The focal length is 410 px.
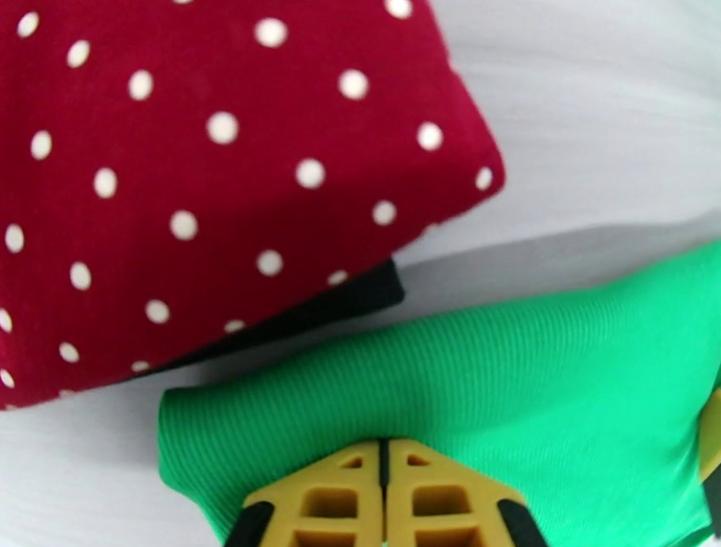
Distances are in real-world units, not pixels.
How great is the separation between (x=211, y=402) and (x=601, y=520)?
6.57 inches

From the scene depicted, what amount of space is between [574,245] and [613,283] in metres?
0.020

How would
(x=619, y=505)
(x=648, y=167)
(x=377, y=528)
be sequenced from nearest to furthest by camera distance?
(x=377, y=528) < (x=648, y=167) < (x=619, y=505)

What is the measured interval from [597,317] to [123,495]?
0.474 feet

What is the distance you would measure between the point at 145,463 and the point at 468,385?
0.287 ft

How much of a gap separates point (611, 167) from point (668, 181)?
1.34 inches

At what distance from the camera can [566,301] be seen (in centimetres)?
9.4

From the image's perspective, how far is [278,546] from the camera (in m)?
0.050

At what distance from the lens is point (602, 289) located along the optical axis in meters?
0.099

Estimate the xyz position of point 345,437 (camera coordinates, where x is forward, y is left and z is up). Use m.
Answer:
(0.083, 0.003, -0.036)

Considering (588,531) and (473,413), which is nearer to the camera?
(473,413)

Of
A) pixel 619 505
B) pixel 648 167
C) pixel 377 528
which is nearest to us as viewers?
pixel 377 528

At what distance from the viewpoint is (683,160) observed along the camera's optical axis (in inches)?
4.24

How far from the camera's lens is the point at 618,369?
3.94 inches

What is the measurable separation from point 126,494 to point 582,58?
0.621 feet

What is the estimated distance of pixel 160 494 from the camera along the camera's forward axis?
89mm

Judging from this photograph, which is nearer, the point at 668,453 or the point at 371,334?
the point at 371,334

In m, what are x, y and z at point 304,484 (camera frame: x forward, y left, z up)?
(0.068, 0.011, -0.040)

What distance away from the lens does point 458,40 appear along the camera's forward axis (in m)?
0.087

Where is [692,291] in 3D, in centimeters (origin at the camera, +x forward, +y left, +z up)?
(10.4, -11.8, -0.7)

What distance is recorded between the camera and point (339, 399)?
0.267 feet

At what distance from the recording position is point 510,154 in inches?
3.69
